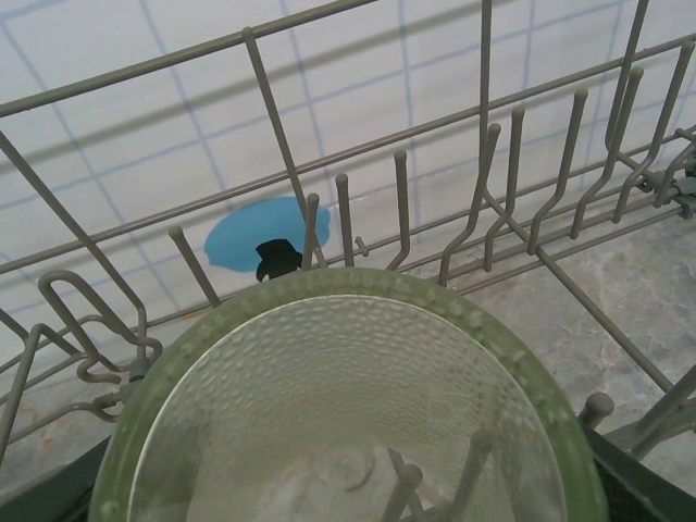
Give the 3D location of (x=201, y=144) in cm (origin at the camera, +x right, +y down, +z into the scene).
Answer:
(-8.5, -6.9, 24.8)

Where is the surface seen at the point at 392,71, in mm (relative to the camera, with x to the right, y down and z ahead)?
(26, -112, 248)

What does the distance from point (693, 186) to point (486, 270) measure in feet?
0.39

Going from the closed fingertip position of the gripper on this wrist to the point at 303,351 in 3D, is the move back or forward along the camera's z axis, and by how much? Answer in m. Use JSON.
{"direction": "back", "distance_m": 0.028}

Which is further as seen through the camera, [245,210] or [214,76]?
[245,210]

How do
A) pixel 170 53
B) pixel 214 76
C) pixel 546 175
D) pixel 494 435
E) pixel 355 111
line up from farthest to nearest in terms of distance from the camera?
pixel 546 175 > pixel 355 111 > pixel 214 76 > pixel 170 53 > pixel 494 435

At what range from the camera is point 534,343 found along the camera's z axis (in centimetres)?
22.8

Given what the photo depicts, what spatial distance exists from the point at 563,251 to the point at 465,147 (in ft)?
0.31

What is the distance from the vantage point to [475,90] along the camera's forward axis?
0.878 feet

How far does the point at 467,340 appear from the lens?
0.06m

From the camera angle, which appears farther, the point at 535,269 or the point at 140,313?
the point at 140,313

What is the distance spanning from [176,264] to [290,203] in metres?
0.09

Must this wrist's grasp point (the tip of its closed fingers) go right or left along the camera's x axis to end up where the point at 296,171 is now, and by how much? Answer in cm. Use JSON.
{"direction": "left", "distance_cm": 3.3}

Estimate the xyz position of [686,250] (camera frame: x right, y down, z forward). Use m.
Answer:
(0.203, -0.007, 0.251)

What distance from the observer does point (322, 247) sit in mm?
316

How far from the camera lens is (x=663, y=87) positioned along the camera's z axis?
0.968 feet

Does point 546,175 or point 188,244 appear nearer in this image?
point 188,244

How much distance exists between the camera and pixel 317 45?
0.23 m

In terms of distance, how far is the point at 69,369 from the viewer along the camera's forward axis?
0.28 metres

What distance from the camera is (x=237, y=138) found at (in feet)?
0.82

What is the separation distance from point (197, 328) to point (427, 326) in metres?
0.03

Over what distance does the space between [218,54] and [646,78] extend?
0.28m

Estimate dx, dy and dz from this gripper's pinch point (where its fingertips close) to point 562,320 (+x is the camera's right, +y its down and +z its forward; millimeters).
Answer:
(119, -1, 140)

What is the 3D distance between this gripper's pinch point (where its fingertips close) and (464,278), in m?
0.19

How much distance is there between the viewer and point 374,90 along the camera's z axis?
0.829 ft

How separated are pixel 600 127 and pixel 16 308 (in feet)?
1.40

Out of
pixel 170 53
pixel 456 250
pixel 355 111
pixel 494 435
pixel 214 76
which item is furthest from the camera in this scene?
pixel 456 250
